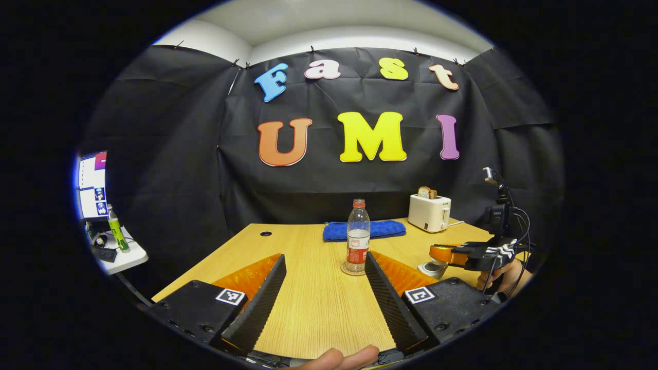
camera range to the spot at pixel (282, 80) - 0.790 m
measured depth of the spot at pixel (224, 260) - 0.387 m
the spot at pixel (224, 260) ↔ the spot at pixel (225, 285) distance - 0.447 m
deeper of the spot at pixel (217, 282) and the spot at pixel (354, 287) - the spot at pixel (354, 287)
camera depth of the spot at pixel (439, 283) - 0.065 m
